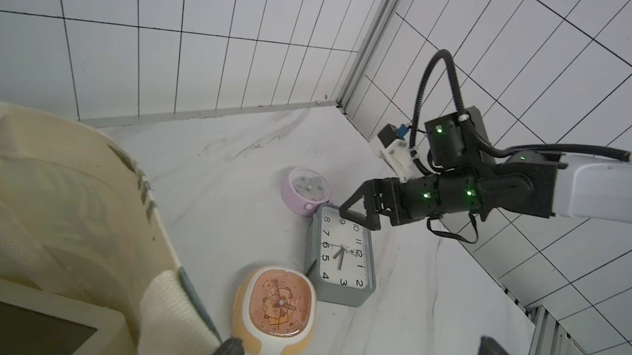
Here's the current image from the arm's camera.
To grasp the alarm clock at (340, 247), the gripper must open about 11.1 centimeters.
